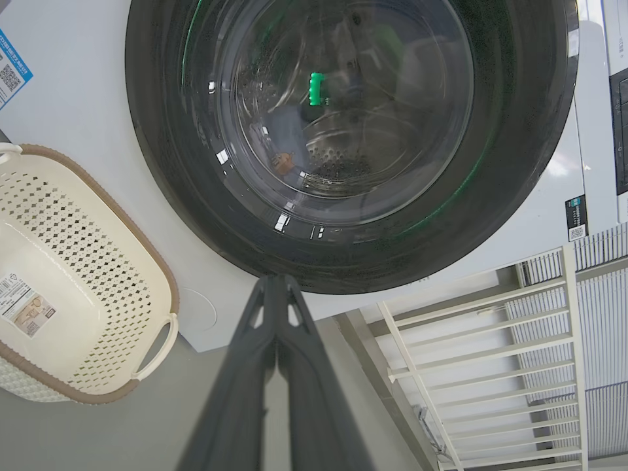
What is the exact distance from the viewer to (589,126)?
0.354m

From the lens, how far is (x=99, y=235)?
42.6cm

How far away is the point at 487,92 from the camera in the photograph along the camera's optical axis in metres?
0.337

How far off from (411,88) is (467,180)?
12.5cm

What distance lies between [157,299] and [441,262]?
0.392 meters

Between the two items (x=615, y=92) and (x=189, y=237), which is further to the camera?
(x=189, y=237)

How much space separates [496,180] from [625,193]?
17.2 cm

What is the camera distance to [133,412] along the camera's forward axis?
1.531 ft

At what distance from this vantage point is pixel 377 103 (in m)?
0.405

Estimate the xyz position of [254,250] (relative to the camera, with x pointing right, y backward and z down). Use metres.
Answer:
(-0.080, -0.425, 0.020)

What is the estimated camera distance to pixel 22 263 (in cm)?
38.5

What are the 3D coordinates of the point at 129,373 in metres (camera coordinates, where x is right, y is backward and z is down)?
(-0.218, -0.360, 0.165)

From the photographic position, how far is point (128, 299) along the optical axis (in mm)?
459

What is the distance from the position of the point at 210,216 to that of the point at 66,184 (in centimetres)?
19.0

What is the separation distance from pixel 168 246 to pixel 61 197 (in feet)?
0.514

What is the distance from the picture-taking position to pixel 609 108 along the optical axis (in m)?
0.345

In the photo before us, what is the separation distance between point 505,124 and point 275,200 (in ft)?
0.909

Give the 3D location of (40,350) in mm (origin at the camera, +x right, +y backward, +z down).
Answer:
(-349, -370, 149)

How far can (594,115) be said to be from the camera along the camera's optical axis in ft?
1.144
